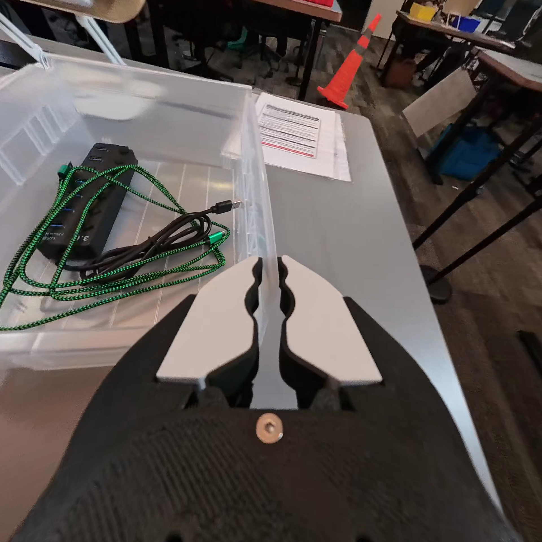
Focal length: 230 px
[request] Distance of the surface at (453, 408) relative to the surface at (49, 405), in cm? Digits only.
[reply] 31.6
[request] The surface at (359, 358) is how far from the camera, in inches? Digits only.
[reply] 2.8
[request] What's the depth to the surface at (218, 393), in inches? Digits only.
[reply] 2.4
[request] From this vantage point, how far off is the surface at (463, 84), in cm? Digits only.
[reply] 175.0
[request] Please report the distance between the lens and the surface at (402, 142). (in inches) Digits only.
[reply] 91.1
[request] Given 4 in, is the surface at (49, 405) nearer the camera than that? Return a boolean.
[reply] False
